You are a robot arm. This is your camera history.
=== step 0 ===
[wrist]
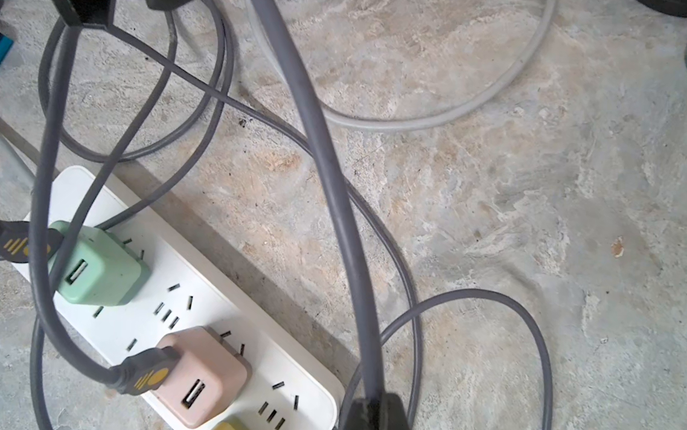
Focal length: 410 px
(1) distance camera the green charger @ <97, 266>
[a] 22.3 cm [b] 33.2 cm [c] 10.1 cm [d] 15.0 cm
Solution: a
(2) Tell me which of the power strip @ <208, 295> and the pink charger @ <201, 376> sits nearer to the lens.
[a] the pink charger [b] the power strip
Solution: a
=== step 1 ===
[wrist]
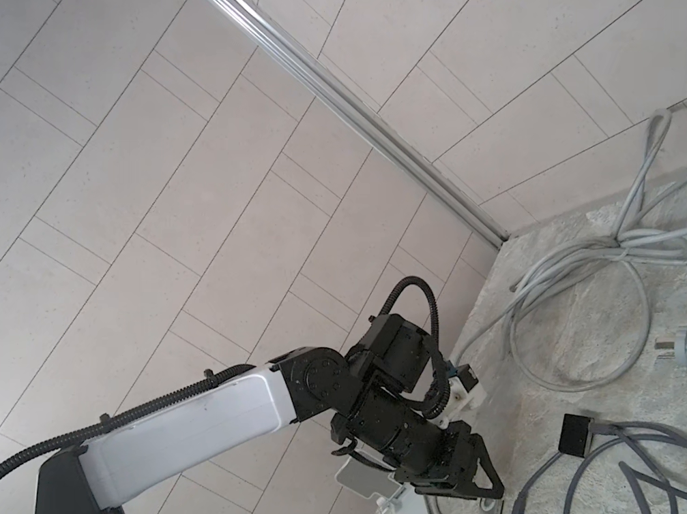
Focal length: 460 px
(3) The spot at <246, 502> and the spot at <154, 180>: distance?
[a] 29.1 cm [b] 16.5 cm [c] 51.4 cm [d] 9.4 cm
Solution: c
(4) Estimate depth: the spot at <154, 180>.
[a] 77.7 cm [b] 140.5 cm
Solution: a
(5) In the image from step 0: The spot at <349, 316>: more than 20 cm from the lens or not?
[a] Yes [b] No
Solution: a
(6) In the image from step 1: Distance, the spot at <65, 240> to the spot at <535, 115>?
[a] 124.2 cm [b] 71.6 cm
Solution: b
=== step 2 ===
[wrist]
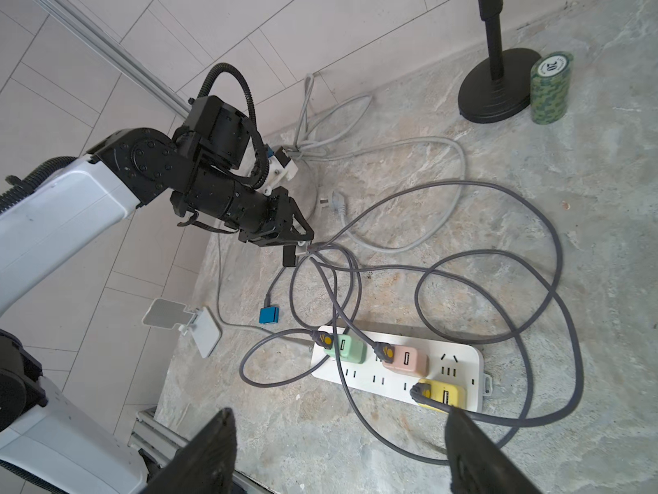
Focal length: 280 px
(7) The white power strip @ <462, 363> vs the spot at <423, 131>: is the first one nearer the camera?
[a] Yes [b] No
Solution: a
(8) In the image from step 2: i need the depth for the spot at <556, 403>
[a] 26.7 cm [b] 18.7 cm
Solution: a
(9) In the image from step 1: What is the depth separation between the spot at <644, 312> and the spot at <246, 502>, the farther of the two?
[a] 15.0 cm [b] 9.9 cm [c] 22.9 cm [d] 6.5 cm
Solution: c
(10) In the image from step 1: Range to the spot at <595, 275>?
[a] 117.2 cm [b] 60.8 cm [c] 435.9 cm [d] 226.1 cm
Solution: b
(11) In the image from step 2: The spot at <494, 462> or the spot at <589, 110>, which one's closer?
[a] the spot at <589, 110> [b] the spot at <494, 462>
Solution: b
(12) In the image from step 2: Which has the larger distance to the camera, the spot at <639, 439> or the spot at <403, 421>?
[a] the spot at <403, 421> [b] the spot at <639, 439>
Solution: a
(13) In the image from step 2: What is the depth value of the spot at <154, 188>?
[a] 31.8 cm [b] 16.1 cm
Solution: a
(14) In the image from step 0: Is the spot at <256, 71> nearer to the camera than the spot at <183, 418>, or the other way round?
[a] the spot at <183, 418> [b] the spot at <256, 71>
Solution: a
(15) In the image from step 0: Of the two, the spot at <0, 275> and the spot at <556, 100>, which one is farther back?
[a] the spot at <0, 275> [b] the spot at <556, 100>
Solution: a
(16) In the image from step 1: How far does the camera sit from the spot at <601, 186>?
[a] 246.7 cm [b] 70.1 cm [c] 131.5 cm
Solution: b
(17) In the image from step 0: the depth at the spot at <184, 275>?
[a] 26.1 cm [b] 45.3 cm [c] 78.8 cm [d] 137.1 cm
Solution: a
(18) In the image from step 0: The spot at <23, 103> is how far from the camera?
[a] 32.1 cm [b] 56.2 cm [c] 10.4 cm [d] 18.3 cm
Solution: a
